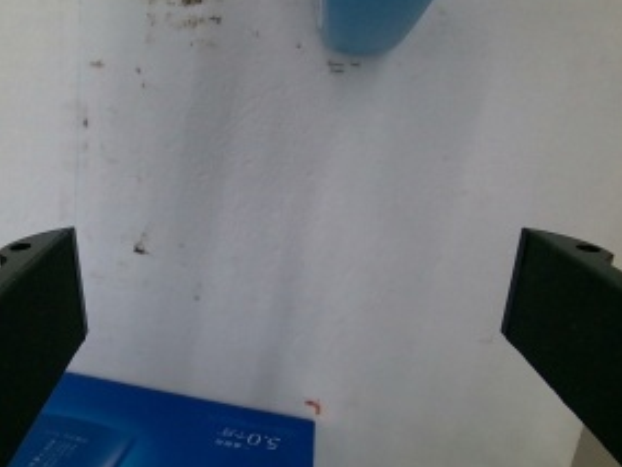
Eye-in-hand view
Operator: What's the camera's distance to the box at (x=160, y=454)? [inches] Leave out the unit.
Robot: 9.0
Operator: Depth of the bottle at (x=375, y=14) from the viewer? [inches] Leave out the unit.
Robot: 6.7
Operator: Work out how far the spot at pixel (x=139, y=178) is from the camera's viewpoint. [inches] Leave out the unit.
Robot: 10.0
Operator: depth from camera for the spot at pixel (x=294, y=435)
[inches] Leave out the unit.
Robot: 10.4
